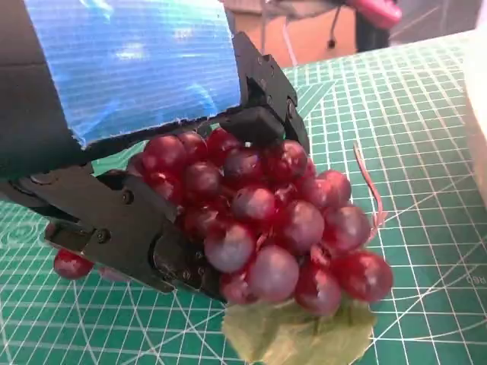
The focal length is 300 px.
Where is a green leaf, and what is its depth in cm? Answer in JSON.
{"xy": [293, 334], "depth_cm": 12.2}
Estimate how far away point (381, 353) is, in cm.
11.2
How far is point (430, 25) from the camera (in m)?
1.636
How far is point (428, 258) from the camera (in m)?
0.133
